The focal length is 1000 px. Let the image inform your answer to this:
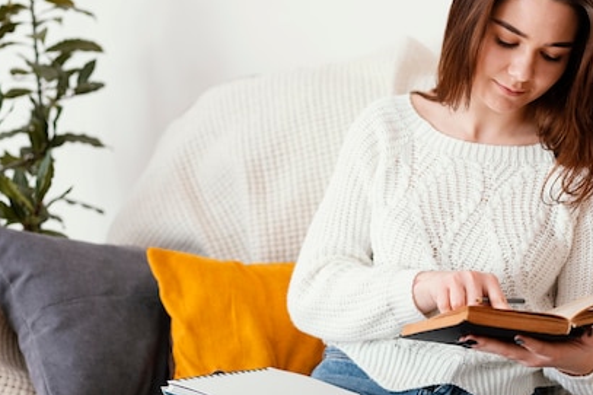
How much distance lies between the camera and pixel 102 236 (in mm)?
2548

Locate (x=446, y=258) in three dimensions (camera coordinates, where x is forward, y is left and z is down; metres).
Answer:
(1.42, -0.21, 0.09)

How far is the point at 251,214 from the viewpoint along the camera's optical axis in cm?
181

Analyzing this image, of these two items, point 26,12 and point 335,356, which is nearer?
point 335,356

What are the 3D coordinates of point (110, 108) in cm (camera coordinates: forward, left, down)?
(247, 46, -22)

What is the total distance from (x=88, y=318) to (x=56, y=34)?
1063mm

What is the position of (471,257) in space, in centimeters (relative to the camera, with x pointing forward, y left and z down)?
(142, -25, 8)

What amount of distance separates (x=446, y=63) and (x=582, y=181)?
26 centimetres

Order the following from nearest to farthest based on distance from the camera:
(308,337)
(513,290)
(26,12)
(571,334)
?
(571,334), (513,290), (308,337), (26,12)

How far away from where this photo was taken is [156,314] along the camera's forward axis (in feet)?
5.44

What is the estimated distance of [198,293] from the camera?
1.62 meters

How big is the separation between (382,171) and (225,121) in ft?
1.65

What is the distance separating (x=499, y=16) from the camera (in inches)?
55.2

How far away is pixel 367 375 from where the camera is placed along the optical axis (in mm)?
1418

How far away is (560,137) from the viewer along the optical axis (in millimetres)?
1459

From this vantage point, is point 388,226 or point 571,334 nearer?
point 571,334

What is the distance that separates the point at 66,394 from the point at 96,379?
0.16ft

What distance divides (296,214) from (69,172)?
3.08 ft

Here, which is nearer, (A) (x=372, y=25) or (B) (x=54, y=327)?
(B) (x=54, y=327)

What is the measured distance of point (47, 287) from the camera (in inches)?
63.1

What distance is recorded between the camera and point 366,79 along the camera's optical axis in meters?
1.83

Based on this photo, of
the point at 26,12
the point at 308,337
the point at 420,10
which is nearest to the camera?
the point at 308,337
